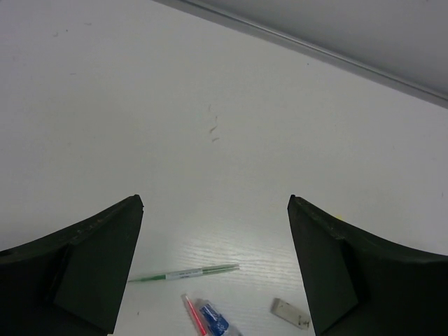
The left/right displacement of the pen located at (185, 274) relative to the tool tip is 5 cm left.
